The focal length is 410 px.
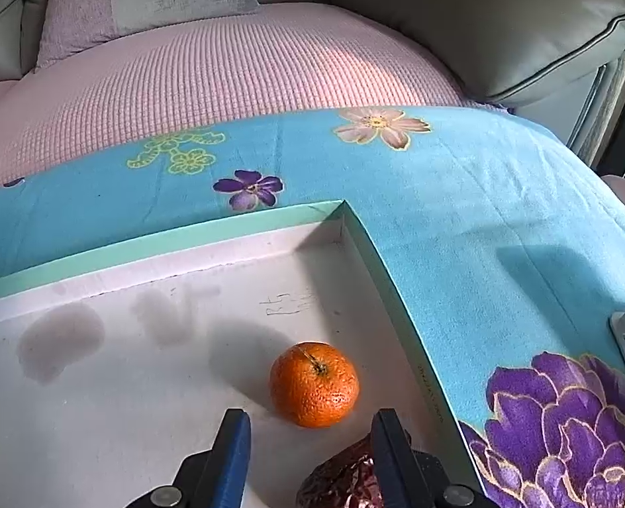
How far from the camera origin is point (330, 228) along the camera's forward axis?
0.767 ft

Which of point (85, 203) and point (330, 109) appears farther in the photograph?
point (330, 109)

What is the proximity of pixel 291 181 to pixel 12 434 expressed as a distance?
0.784ft

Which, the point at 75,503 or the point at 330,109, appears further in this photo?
the point at 330,109

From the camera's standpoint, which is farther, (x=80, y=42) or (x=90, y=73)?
(x=80, y=42)

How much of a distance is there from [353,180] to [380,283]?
4.46 inches

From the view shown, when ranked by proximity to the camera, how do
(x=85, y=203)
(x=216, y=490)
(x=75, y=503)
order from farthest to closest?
(x=85, y=203), (x=75, y=503), (x=216, y=490)

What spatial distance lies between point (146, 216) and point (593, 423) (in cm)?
29.9

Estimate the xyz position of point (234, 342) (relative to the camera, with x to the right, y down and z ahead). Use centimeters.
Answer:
(-3.9, 4.4, 19.5)

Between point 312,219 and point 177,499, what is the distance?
176 mm

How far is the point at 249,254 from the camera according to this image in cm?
23.1

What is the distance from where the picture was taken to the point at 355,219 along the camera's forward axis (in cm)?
21.5

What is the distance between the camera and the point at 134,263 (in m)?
0.214

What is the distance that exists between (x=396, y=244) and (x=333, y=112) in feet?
0.573

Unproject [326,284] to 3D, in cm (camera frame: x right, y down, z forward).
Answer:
(0.7, 1.7, 22.1)

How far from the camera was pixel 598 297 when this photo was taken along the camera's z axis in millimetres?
216

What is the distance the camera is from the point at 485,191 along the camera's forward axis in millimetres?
283

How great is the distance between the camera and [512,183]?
0.958 ft

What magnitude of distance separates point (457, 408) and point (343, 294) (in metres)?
0.084

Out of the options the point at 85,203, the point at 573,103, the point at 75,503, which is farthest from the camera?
the point at 573,103

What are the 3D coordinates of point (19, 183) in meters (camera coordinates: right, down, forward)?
(-0.276, -0.079, 0.311)

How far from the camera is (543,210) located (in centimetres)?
27.0

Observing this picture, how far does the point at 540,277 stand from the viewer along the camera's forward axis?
224 mm
